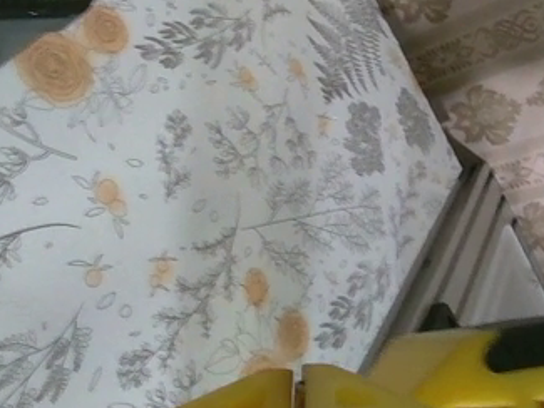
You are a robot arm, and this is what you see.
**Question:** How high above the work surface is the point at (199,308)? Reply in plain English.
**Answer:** The point at (199,308) is 0 mm above the work surface.

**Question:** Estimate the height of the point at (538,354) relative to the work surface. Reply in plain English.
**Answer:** The point at (538,354) is 222 mm above the work surface.

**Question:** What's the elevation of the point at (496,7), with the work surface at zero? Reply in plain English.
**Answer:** Measured up from the work surface, the point at (496,7) is at 77 mm.

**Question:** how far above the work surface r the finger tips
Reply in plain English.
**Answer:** The tool tip's height over the work surface is 194 mm.

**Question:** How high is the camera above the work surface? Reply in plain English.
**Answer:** The lens's height over the work surface is 260 mm.

